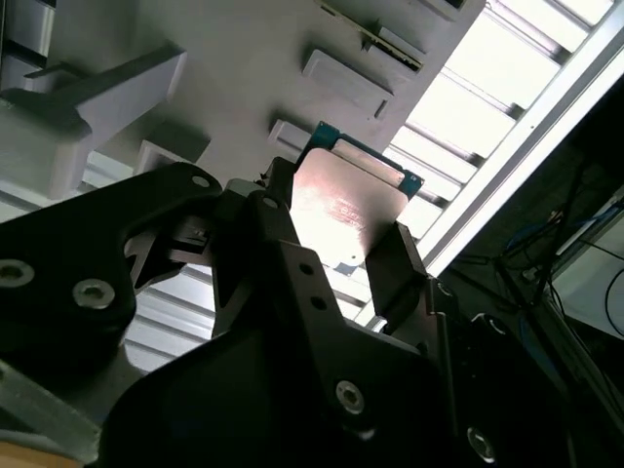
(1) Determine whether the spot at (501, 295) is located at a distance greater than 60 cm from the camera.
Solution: Yes
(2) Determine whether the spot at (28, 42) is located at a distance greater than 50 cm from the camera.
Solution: No
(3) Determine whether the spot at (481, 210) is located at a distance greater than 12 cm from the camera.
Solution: Yes
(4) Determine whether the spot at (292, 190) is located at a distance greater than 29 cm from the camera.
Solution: No
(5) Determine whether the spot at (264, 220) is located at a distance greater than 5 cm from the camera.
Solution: Yes
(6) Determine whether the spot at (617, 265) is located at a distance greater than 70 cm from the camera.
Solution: Yes
